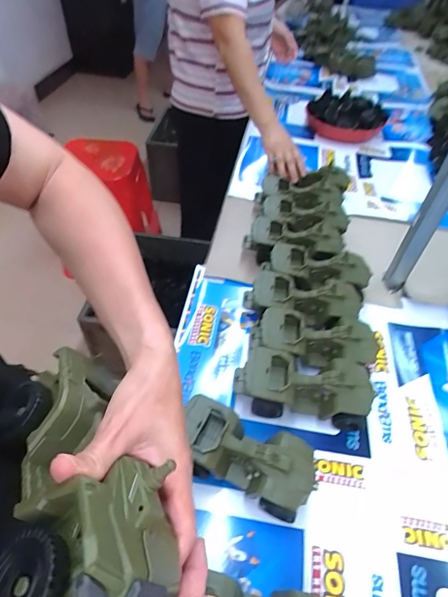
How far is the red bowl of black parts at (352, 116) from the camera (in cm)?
118.6
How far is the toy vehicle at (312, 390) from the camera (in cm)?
53.7
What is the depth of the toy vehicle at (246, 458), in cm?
46.7
